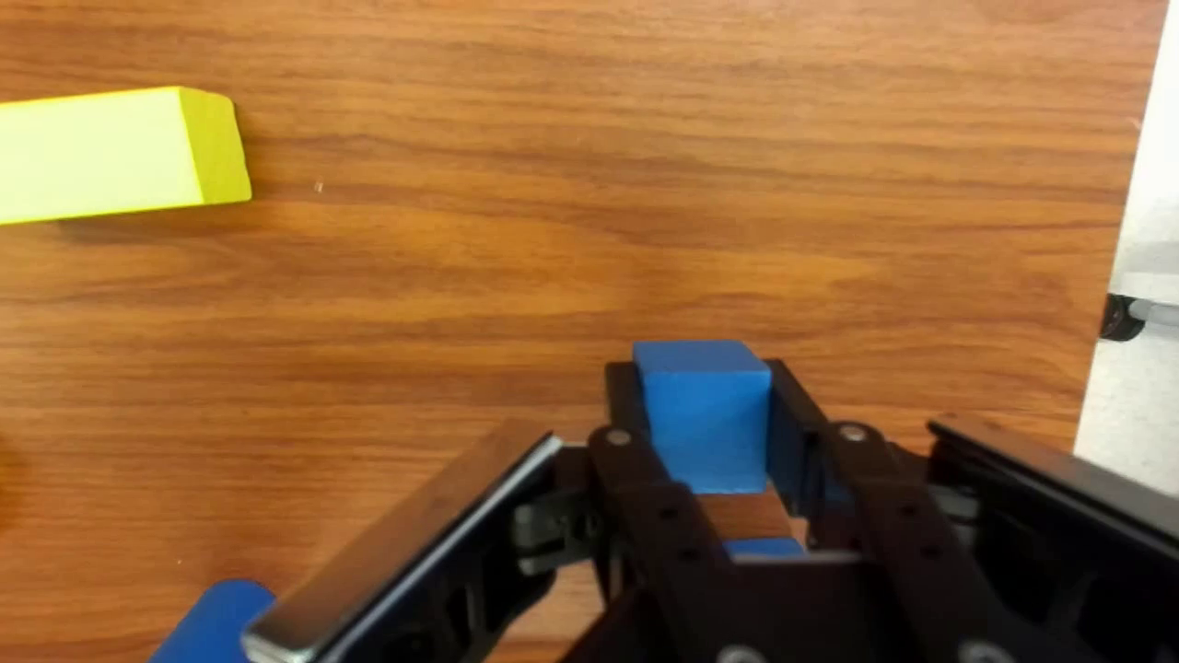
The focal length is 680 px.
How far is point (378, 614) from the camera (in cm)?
8.3
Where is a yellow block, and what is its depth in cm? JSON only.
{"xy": [133, 150], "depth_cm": 16.7}
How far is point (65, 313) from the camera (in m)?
0.209
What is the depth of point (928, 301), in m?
0.210
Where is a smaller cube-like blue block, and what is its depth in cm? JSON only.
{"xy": [706, 378], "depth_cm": 15.4}
